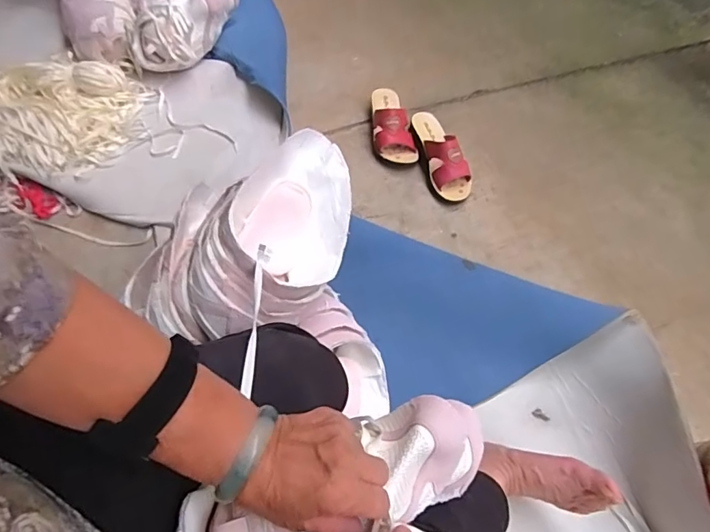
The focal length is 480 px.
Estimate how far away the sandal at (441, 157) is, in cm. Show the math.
Edge pixels: (428, 112), (457, 202)
Actual size: about 19.7 cm
Apparent size = sqrt((457 - 428)^2 + (202 - 112)^2) = 95 px
Distance from the camera = focal length * actual size / apparent size = 480 * 19.7 / 95 = 99.5 cm
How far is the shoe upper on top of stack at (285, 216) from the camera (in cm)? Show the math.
Edge pixels: (302, 129), (301, 287)
Actual size: about 19.7 cm
Apparent size = sqrt((302 - 301)^2 + (287 - 129)^2) = 158 px
Distance from the camera = focal length * actual size / apparent size = 480 * 19.7 / 158 = 59.8 cm
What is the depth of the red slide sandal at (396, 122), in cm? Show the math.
Edge pixels: (377, 88), (400, 164)
Actual size: about 17.2 cm
Apparent size = sqrt((400 - 377)^2 + (164 - 88)^2) = 79 px
Distance from the camera = focal length * actual size / apparent size = 480 * 17.2 / 79 = 104.5 cm
